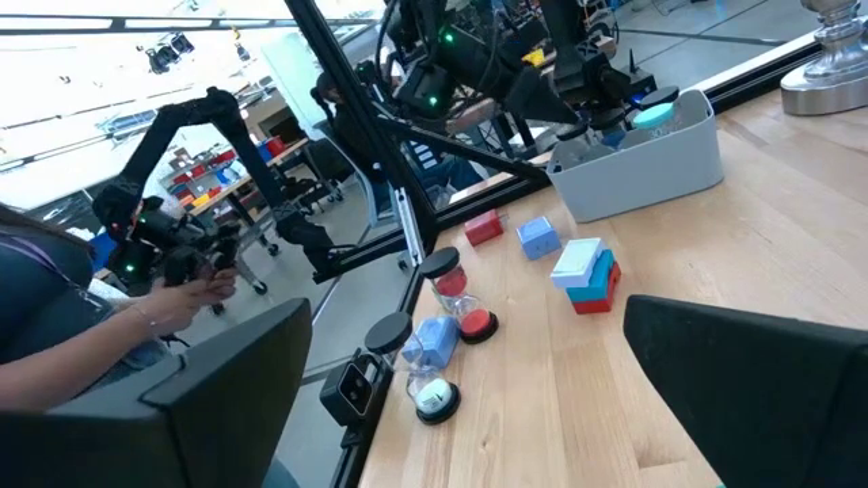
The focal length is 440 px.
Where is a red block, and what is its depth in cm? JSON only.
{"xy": [483, 228], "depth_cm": 69.2}
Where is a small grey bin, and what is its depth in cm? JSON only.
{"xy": [610, 182], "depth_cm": 53.5}
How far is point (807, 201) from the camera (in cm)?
40.6
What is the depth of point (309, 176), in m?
4.858
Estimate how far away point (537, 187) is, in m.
0.767
